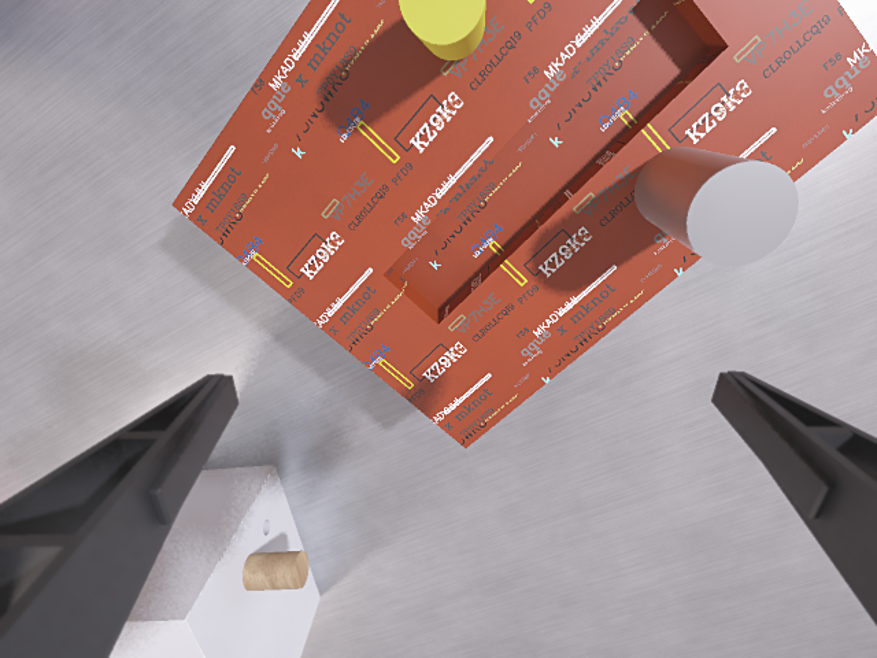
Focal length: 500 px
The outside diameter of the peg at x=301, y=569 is 2.1 cm.
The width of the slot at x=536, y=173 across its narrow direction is 3.2 cm.
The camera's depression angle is 66°.
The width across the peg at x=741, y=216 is 2.9 cm.
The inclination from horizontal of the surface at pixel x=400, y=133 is 0°.
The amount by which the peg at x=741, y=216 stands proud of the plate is 5.3 cm.
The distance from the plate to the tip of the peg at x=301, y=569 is 3.3 cm.
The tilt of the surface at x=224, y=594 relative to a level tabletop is 90°.
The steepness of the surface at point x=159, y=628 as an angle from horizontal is 1°.
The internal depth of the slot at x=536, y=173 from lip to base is 1.5 cm.
